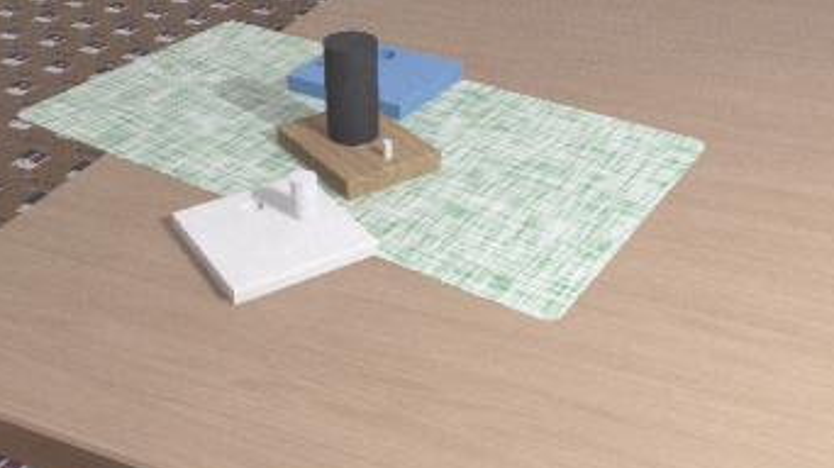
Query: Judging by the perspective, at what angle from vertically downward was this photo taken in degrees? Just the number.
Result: 57
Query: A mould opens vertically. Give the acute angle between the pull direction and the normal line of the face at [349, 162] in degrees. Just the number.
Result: 1
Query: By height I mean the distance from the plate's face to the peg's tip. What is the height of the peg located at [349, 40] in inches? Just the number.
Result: 2.7
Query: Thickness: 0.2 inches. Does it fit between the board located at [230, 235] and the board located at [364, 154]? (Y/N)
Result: Y.
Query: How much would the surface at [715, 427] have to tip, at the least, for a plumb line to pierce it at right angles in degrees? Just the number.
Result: 0
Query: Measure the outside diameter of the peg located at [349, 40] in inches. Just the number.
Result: 1.4
